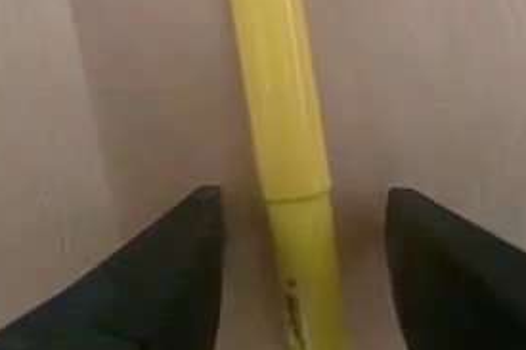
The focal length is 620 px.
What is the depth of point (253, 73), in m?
0.094
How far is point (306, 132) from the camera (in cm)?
9.4
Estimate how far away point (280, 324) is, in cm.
10.2
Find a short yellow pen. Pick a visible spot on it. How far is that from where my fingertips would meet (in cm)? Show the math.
Where the fingertips would meet: at (310, 225), depth ~ 10.9 cm
Short yellow pen: at (266, 46), depth ~ 9.3 cm
Ahead = object depth - fingertip depth = 9.3 - 10.9 = -1.6 cm
Right of the fingertips ~ -0.8 cm
Down from the fingertips ~ -2.9 cm
Distance = sqrt(ahead**2 + right**2 + down**2) = sqrt((-1.6)**2 + (-0.8)**2 + (-2.9)**2) = 3.4 cm
